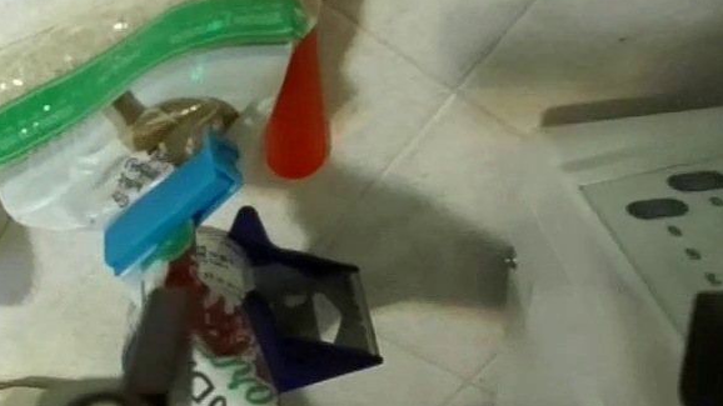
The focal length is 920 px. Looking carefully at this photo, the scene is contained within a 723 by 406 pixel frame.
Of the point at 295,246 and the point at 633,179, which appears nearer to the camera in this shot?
the point at 633,179

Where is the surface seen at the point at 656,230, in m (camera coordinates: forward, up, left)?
(0.280, -0.008, -0.085)

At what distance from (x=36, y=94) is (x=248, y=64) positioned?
2.89 inches

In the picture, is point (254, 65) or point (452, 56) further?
point (452, 56)

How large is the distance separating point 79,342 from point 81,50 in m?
0.150

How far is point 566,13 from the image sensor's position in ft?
1.098

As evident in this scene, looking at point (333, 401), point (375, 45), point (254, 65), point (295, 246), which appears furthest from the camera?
point (333, 401)

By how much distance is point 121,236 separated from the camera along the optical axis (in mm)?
274

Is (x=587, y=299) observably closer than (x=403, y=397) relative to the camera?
Yes

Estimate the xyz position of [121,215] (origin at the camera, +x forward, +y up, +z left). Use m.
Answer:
(0.276, -0.004, 0.074)

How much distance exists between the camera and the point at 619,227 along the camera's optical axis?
28.3 centimetres

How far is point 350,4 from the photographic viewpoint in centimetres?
31.8

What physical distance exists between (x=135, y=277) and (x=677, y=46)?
0.213 m

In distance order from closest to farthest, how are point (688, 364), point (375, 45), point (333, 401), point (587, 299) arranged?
1. point (688, 364)
2. point (587, 299)
3. point (375, 45)
4. point (333, 401)

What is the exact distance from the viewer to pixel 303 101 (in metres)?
0.321

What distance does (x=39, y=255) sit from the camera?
35.6 cm

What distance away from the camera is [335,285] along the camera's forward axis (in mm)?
367

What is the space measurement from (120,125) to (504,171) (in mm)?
164

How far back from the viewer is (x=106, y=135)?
0.266m

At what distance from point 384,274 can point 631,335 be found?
0.451ft

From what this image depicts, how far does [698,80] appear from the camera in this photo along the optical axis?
1.183ft

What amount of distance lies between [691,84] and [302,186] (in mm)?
151

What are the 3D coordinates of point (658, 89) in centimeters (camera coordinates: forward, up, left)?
(36.0, 4.2, -11.0)
